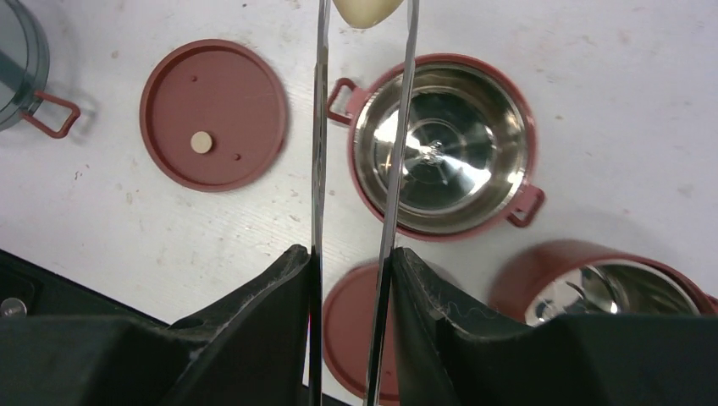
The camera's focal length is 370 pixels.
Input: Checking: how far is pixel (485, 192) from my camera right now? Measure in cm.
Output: 32.2 cm
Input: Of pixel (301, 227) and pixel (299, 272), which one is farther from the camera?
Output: pixel (301, 227)
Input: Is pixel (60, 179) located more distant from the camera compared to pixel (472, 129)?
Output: yes
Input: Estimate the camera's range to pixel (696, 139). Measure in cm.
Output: 32.6 cm
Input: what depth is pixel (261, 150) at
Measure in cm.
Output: 35.7 cm
